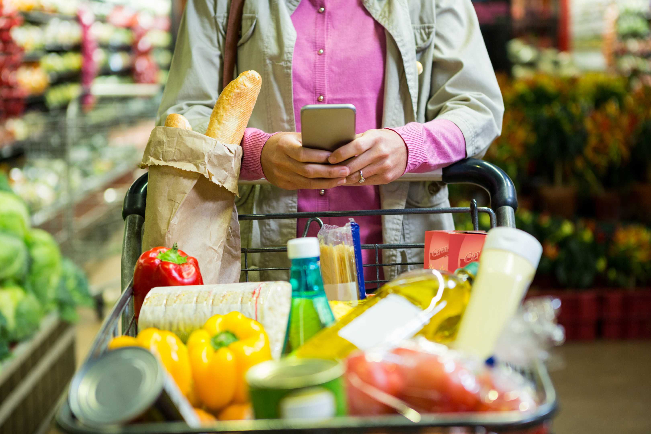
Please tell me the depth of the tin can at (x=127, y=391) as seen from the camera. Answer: 39.0 in
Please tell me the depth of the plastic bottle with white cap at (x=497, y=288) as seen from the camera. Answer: 43.6 in
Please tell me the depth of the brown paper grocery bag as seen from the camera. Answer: 56.6 in
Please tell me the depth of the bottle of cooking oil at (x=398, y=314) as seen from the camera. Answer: 45.0 in
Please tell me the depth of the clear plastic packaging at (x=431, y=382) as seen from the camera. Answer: 38.4 in
